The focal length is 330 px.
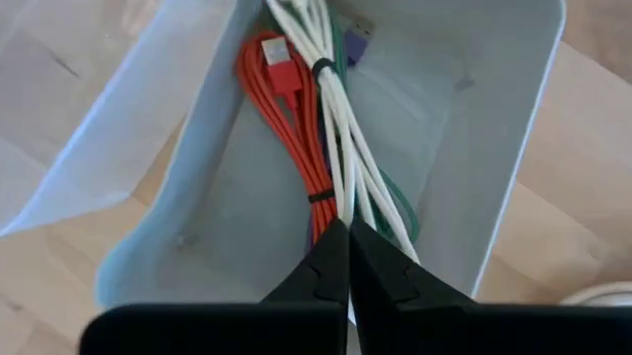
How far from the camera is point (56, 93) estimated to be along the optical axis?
0.676 feet

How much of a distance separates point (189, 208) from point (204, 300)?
5.7 cm

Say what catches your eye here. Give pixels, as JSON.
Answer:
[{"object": "red cable", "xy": [289, 108]}, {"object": "bundled white USB cable", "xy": [331, 139]}]

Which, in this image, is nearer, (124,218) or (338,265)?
(338,265)

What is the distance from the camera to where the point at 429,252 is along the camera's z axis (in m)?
0.173

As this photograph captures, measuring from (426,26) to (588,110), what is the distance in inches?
4.60

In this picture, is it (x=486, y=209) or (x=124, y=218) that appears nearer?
(x=486, y=209)

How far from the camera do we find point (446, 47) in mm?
201

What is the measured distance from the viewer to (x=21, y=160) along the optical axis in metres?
0.204

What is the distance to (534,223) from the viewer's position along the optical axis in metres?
0.206

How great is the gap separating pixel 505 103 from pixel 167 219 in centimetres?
17.2

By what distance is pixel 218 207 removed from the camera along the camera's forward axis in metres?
0.201

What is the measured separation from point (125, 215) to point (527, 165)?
251mm

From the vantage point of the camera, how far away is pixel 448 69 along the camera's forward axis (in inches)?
8.04

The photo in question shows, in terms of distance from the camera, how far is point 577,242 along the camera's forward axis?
0.205 metres

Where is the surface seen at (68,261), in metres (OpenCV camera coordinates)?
(-0.151, 0.051, 0.203)

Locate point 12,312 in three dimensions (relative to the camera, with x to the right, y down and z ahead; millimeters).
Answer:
(-183, 82, 202)

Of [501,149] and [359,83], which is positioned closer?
[501,149]
